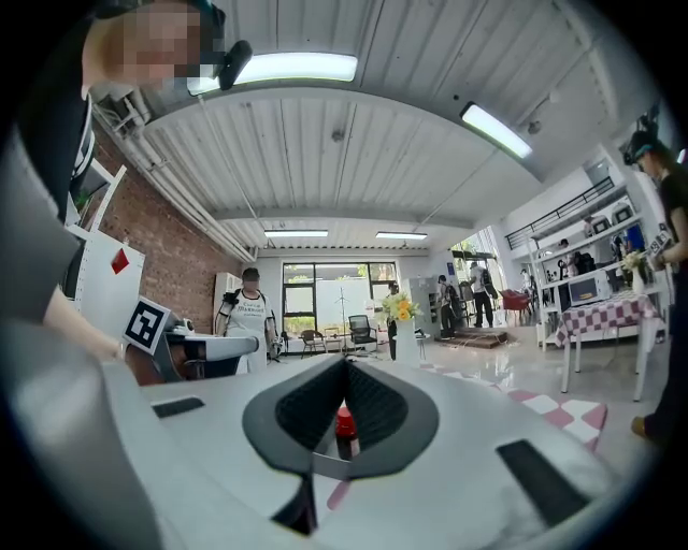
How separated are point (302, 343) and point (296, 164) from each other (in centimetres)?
397.3

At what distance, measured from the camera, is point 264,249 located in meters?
4.563

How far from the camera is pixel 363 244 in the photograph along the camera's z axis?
4.750 metres

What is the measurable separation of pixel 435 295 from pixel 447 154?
12.980ft

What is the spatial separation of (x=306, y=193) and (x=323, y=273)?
256.8cm

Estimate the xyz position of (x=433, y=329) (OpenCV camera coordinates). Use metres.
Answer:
(2.667, 1.722, 4.323)

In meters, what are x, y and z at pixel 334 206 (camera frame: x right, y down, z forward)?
(-0.163, -1.206, 2.927)

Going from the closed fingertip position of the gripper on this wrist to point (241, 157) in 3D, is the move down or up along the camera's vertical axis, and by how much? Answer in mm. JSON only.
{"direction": "up", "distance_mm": 1524}

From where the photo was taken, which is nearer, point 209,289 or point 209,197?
point 209,197

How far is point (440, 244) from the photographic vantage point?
14.974 ft

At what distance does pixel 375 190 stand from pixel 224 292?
355.2 cm

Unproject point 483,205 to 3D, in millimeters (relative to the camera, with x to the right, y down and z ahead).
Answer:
(3019, -1419, 2750)

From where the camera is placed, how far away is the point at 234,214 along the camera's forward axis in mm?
2673

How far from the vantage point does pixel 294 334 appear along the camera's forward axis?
4.277m

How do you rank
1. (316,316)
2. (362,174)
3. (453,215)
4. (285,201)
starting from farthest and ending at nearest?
1. (316,316)
2. (453,215)
3. (285,201)
4. (362,174)

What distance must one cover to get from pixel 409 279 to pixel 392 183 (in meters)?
3.008

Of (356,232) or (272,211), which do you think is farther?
(356,232)

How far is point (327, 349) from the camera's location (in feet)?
12.842

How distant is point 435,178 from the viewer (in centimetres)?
221.5

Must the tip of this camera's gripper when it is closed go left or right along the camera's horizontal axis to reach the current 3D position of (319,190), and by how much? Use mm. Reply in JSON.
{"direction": "left", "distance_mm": 378}

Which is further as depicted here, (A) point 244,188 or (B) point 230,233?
(B) point 230,233

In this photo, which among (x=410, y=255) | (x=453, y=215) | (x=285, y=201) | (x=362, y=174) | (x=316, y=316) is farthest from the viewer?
(x=410, y=255)

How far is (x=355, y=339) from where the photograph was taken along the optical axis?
349.9 centimetres

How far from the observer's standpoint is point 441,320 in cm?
433.6

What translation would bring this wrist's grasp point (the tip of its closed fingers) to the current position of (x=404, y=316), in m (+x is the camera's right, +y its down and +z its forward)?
(0.224, 0.108, 0.443)

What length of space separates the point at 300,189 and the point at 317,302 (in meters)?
3.037

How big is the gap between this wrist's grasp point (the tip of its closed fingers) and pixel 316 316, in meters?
4.535
